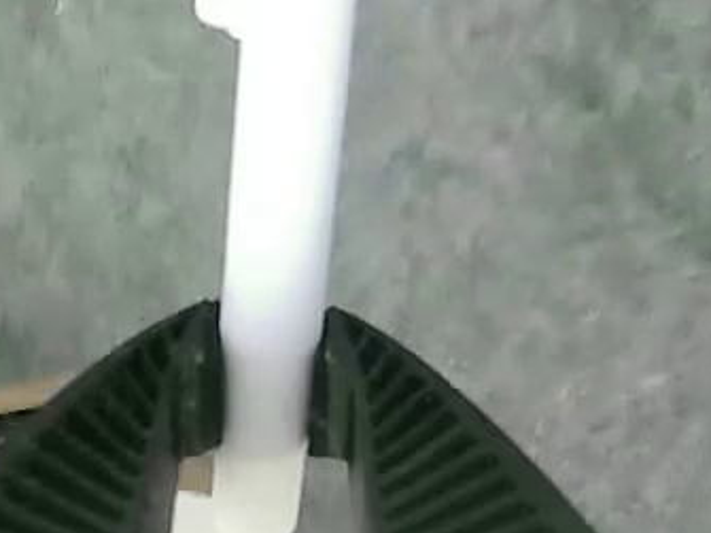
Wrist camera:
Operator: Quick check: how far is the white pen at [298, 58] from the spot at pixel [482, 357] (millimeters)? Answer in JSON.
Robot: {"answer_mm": 143}
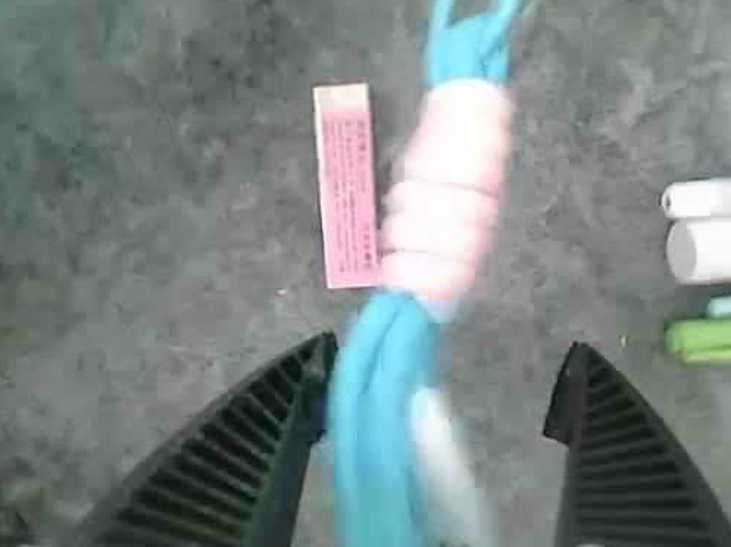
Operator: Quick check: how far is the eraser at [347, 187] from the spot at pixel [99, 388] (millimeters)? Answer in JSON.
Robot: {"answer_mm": 103}
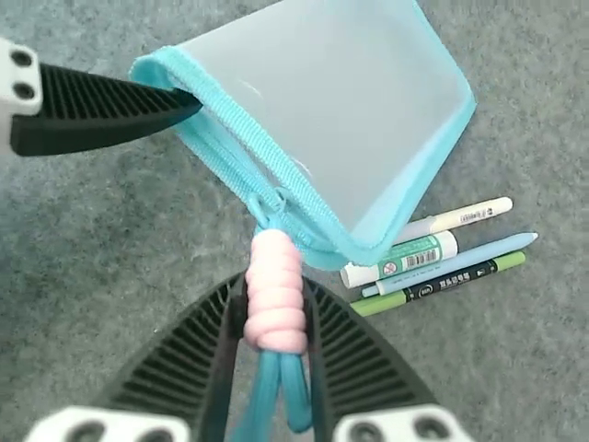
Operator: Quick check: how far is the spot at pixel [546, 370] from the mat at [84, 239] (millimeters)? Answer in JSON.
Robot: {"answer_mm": 339}
